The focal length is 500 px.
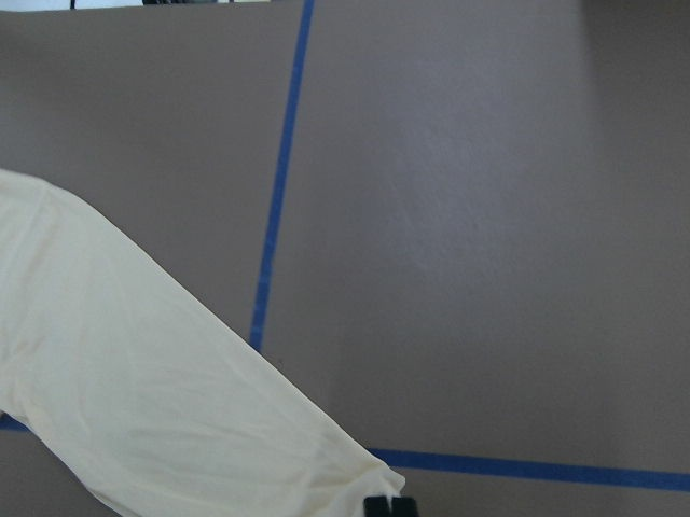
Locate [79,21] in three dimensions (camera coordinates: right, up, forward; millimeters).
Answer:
(-275, 243, 511)

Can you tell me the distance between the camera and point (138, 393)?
14.03 inches

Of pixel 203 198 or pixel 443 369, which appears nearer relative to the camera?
pixel 443 369

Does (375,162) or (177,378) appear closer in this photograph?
(177,378)

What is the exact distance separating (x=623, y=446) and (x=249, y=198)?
1.036 feet

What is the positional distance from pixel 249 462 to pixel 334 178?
8.67 inches

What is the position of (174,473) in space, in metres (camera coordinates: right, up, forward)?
(-0.115, -0.145, 0.333)

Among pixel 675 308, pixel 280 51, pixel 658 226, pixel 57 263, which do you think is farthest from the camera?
pixel 280 51

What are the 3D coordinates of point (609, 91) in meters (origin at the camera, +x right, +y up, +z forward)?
(0.213, 0.135, 0.403)

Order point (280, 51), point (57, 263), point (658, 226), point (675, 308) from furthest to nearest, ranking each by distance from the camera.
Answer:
point (280, 51), point (57, 263), point (658, 226), point (675, 308)

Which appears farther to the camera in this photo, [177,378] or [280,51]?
[280,51]

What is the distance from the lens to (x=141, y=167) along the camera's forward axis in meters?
0.432

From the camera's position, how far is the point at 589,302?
13.48 inches

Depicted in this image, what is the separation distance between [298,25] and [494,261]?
292 millimetres

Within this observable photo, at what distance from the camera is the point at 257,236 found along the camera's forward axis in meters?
0.393

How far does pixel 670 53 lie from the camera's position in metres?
0.409

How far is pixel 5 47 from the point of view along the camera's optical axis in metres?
0.510

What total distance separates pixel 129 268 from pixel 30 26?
0.320m

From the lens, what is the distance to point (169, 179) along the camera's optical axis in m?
0.423

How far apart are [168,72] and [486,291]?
0.352 m

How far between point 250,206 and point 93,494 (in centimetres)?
23.2

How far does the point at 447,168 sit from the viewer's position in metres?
0.395

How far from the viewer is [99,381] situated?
1.191ft
